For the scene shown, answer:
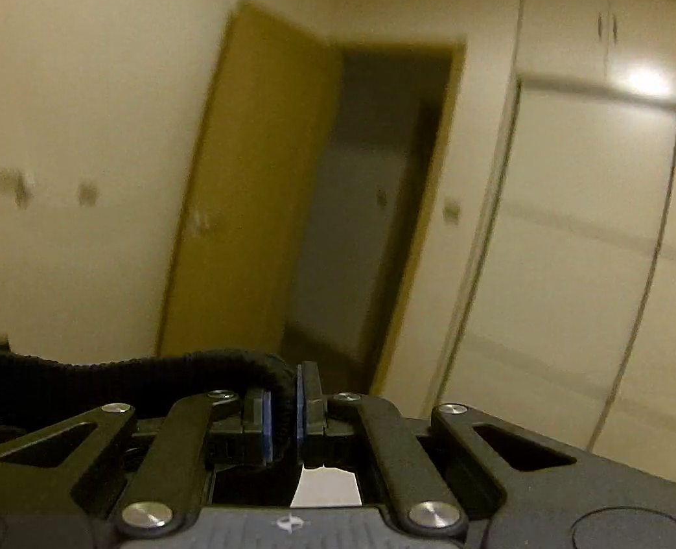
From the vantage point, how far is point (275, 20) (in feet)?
7.53

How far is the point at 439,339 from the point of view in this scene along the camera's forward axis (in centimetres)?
206.0

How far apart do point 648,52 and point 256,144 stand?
6.391 feet

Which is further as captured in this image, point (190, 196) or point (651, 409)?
point (190, 196)

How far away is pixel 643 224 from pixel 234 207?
1916 millimetres

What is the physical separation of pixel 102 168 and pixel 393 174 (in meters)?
1.48

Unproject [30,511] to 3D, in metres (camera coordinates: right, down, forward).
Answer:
(-0.040, 0.032, 0.050)

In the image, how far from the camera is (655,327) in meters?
1.52

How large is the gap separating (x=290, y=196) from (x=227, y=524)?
271.7cm

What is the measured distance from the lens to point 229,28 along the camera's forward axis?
217.2 cm

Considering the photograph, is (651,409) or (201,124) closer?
(651,409)

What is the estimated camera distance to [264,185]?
2569mm

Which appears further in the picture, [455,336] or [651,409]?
[455,336]

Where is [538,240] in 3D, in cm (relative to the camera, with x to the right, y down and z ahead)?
(80.9, -13.6, 185.6)

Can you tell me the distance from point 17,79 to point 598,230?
7.695 ft

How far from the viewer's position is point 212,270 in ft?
8.14

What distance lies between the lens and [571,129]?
1.78m

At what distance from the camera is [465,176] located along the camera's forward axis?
2062 mm

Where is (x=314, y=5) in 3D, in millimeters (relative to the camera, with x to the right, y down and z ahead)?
(-106, -1571, 2557)

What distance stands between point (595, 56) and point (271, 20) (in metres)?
1.60

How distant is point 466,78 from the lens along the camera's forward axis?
209.6 centimetres
